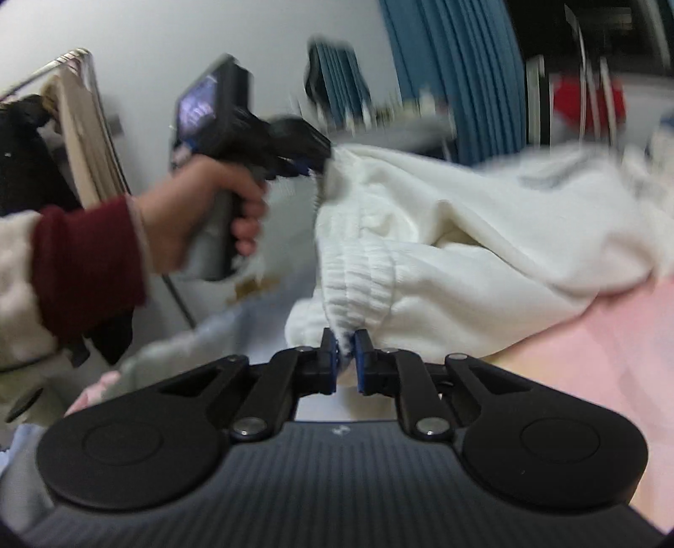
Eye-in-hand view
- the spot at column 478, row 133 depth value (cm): 169.4
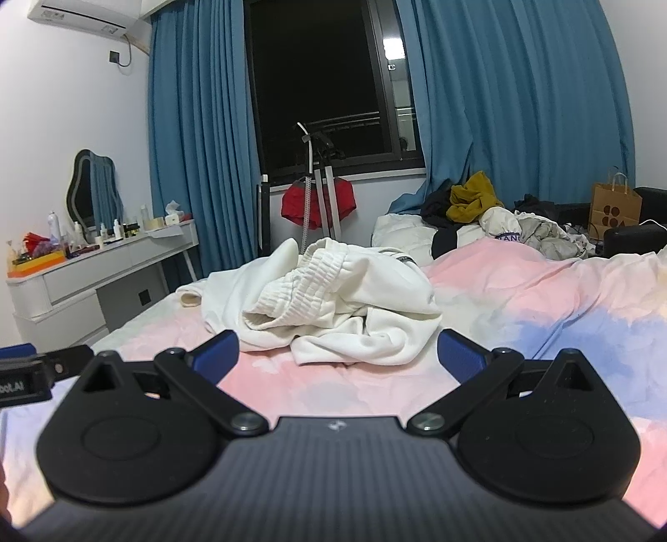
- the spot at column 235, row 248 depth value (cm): 196.2
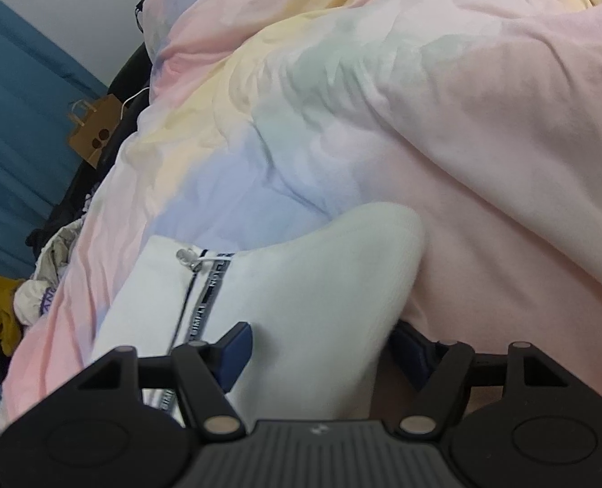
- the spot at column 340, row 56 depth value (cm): 23.5
